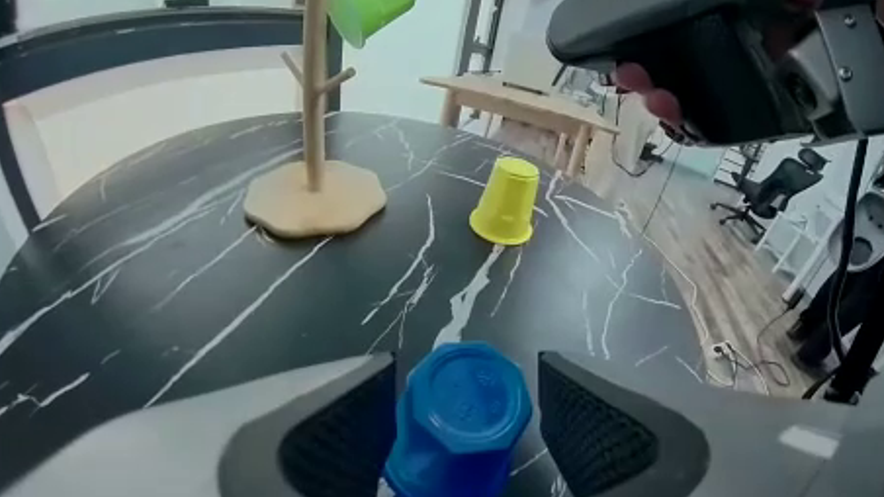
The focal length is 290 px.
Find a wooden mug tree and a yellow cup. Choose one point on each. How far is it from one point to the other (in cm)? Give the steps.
Wooden mug tree: at (317, 196), depth ≈ 30.0 cm
Yellow cup: at (503, 214), depth ≈ 30.8 cm
Gap across the image ≈ 20.2 cm
Depth gap = 30.8 - 30.0 = 0.8 cm
Total distance = √(gap across the image² + depth gap²) = √(20.2² + 0.8²) = 20.2 cm
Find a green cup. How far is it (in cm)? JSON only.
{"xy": [368, 0], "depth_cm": 23.2}
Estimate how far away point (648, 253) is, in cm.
36.0
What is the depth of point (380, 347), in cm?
18.0
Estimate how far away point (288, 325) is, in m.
0.177
